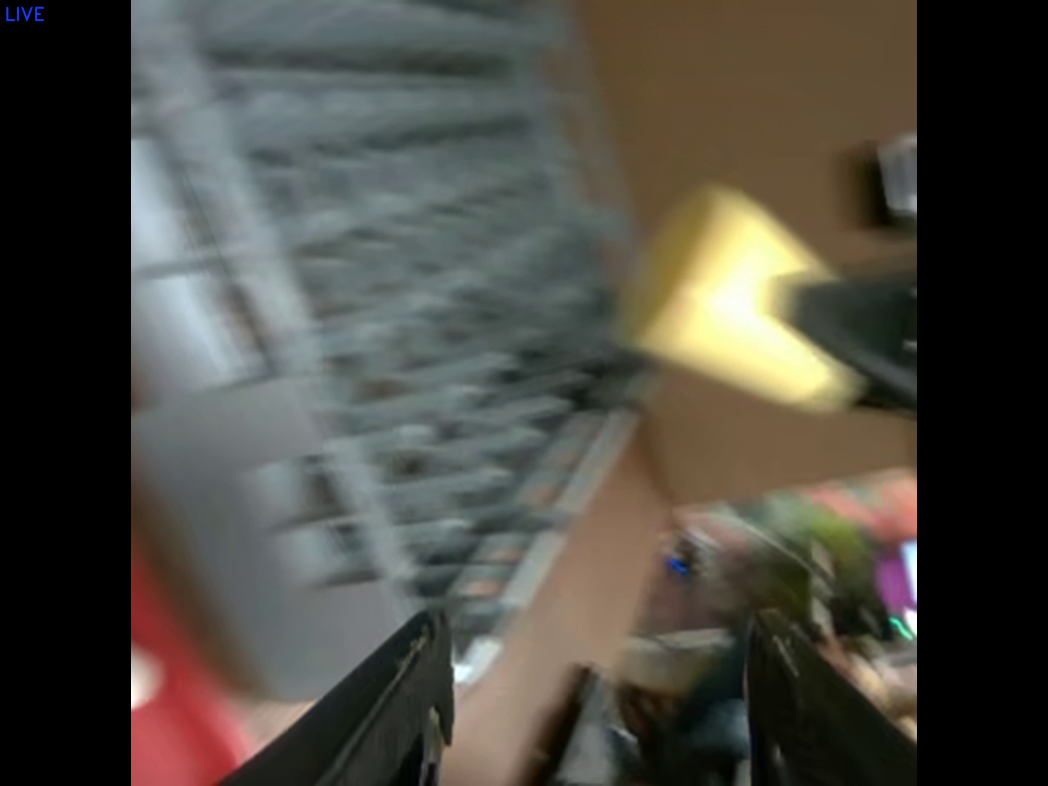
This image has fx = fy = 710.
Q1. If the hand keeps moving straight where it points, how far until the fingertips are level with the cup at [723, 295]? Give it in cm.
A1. 17.7 centimeters.

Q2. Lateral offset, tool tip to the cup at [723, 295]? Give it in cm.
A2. Right 4.4 centimeters.

